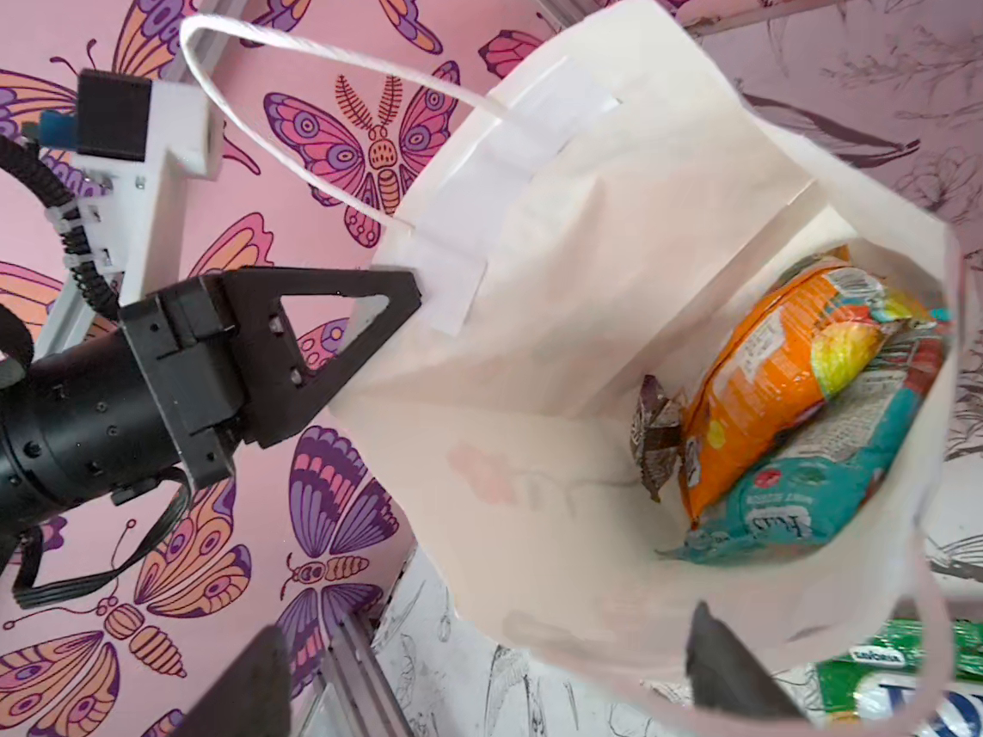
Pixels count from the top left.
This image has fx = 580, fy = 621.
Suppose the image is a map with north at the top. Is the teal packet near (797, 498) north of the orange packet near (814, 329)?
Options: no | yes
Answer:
no
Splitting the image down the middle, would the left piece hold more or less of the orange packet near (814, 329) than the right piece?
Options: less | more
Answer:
less
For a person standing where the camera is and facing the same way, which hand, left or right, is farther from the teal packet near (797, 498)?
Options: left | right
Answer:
left
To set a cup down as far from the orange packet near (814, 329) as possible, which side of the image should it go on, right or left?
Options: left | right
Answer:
left
